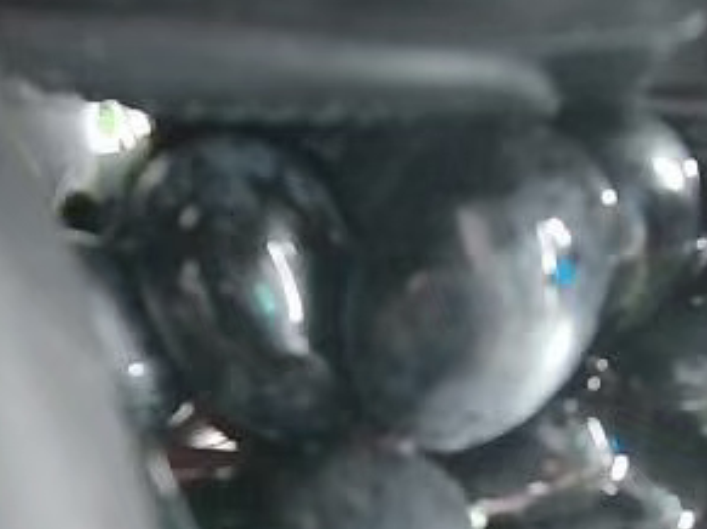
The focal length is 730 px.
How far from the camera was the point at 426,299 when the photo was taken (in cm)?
6.3

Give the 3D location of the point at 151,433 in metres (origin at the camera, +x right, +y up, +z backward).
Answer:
(-0.017, -0.014, -0.064)

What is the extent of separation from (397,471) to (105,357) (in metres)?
0.027

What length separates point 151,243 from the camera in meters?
0.067

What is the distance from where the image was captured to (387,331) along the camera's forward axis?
6.4 centimetres

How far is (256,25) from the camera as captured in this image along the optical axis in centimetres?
6.0

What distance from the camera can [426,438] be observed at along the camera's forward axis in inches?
2.58

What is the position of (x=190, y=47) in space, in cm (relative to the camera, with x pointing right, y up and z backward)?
(-1.2, 1.6, -6.1)

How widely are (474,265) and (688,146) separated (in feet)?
0.085

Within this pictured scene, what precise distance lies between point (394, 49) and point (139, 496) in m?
0.039

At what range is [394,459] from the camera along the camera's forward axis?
0.068 m

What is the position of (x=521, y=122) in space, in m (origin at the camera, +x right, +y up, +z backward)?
(0.015, 0.013, -0.067)

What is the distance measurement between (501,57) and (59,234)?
0.121 feet

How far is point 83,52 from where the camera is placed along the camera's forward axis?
2.43 inches

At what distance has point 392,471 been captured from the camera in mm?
67

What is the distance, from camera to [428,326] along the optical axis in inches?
2.49
